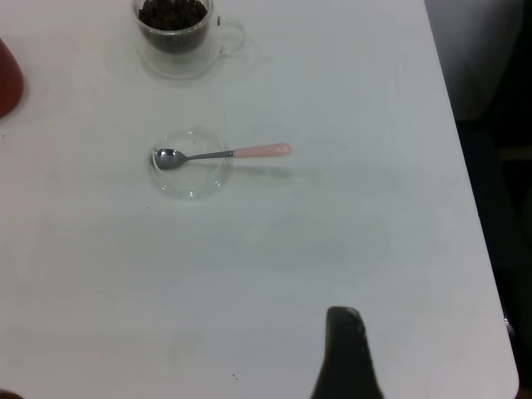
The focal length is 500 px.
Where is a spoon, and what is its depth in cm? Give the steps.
Pixel: (167, 158)
Endpoints: (150, 160), (289, 153)
Apparent span = √((289 − 150)² + (160 − 153)²) = 139 px
Actual span ≈ 14.4 cm
Distance from the camera = focal length × actual span / apparent span = 500 × 14.4 / 139 = 51.8 cm
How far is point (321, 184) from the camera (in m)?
0.526
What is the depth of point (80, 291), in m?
0.463
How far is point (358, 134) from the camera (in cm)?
55.9
